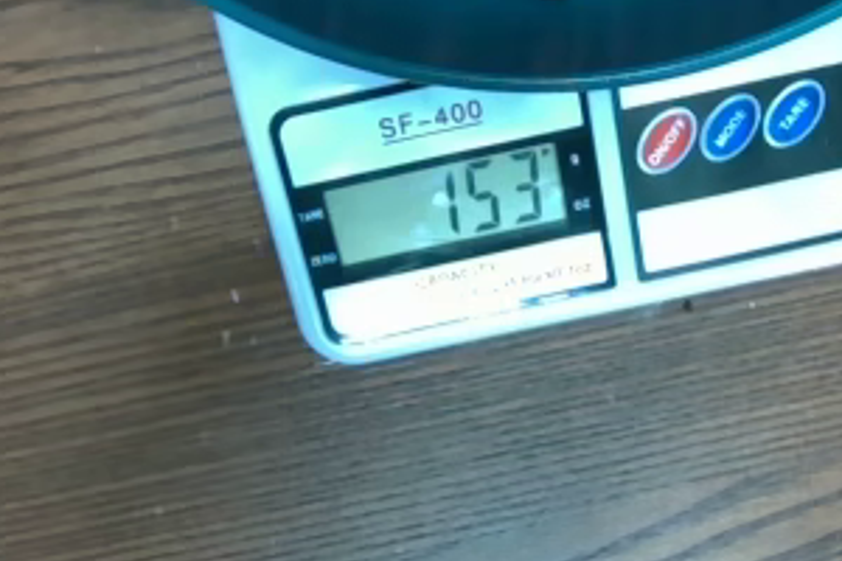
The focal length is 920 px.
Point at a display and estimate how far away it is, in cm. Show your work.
Location: (489, 194)
Edge pixels: (332, 226), (560, 180)
Span in the image = √((560 - 332)² + (226 - 180)²) = 233 px
True span ≈ 5.2 cm
Distance = focal length · true span / span in the image = 920 · 5.2 / 233 = 20.5 cm
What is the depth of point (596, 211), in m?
0.21
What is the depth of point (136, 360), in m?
0.23
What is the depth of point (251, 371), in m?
0.23
